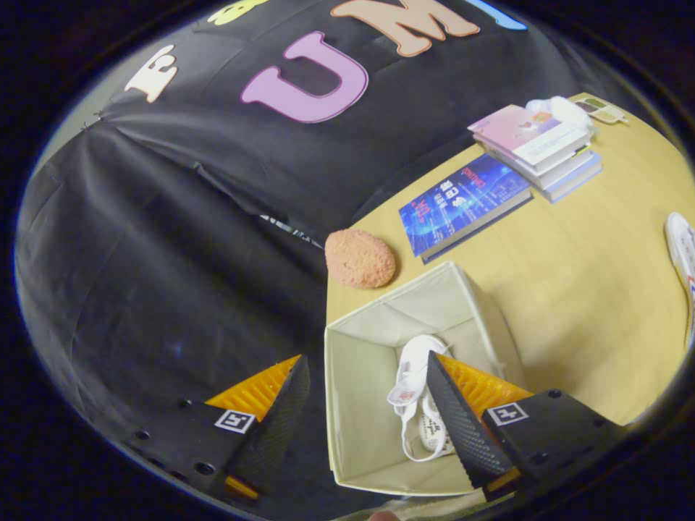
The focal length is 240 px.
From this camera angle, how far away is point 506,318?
0.899 ft

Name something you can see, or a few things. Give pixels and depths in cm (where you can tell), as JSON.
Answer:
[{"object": "open cream fabric storage box", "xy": [363, 383], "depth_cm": 27.3}, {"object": "white shoe", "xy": [688, 267]}, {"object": "smooth wooden table", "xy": [572, 289], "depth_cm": 21.3}, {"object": "fuzzy round sponge", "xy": [359, 257], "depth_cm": 48.4}, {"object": "blue book", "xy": [464, 203], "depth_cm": 40.0}]

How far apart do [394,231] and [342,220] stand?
0.312 metres

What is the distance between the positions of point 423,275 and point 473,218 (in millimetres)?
225

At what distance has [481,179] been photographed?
39.6cm

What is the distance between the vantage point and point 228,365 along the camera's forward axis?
51.0cm

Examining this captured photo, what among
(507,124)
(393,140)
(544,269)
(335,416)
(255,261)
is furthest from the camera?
(255,261)

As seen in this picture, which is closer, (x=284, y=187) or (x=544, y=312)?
(x=544, y=312)

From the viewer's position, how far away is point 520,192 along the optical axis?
1.033 ft

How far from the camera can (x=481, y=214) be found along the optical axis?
1.184 ft

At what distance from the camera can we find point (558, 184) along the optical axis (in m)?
0.262

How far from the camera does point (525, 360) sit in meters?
0.220

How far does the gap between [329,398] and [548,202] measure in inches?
19.10

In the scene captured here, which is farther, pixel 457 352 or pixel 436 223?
pixel 436 223

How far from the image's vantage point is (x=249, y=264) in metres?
0.710

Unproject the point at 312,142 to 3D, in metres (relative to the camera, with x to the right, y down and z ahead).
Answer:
(-0.109, -0.392, 0.609)

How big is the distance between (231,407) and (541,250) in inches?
16.38

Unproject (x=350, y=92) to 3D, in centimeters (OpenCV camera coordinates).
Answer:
(-0.8, -50.9, 47.7)
